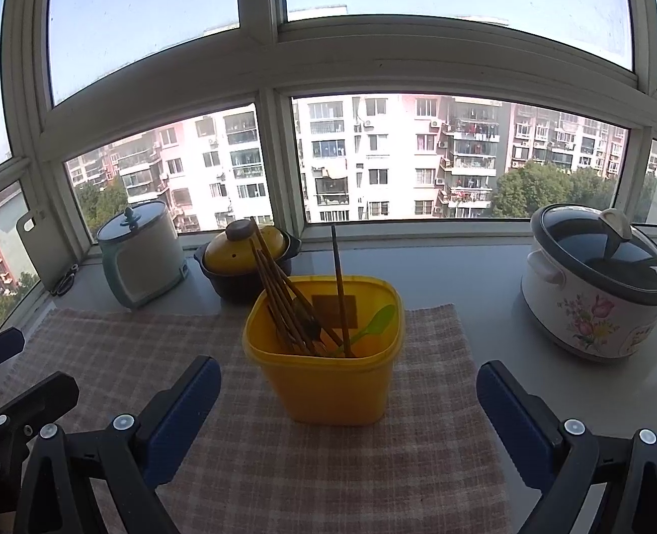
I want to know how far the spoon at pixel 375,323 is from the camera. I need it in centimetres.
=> Roughly 31.7 centimetres.
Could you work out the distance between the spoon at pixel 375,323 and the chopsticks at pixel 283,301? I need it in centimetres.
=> It's about 9.8 centimetres.
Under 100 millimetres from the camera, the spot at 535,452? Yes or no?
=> Yes.
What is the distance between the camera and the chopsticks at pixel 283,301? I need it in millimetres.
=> The depth is 321 millimetres.
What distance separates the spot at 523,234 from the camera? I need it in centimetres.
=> About 61.4 centimetres.
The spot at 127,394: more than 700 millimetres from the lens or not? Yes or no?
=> No.
